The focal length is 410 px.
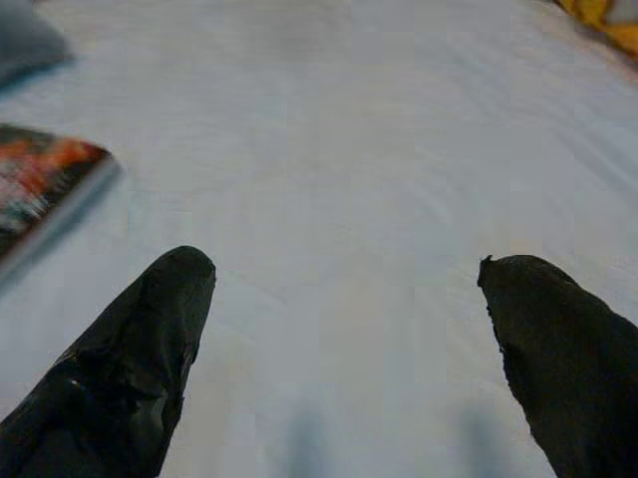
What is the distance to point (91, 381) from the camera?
0.189ft

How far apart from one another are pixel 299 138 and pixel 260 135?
0.035 m

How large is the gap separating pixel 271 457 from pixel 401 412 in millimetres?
68

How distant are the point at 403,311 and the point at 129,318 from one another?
184mm

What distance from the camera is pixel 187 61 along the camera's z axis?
44.5cm

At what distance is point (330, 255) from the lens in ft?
0.852

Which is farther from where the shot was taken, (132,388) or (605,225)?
(605,225)

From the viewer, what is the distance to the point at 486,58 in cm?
39.5

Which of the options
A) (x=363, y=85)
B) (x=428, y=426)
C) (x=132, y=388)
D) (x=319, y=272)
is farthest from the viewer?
(x=363, y=85)

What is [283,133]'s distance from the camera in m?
0.345

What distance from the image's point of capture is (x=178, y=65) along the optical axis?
1.448 ft

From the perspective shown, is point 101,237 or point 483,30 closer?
point 101,237

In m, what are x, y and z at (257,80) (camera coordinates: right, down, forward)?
(-0.058, -0.162, 0.407)

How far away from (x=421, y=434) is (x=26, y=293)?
0.261 metres

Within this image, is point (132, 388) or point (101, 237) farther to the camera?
point (101, 237)

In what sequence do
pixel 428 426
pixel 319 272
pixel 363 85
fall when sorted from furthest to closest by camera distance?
1. pixel 363 85
2. pixel 319 272
3. pixel 428 426

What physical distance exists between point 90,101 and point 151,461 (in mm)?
435

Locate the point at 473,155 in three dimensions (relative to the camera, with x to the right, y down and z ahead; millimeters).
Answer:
(122, -64, 306)

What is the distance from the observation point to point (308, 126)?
0.348 metres

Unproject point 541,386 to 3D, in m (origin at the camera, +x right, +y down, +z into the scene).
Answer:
(0.044, 0.029, 0.077)

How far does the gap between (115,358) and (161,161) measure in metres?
0.302

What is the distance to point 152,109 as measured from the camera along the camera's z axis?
0.387m

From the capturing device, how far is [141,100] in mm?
399
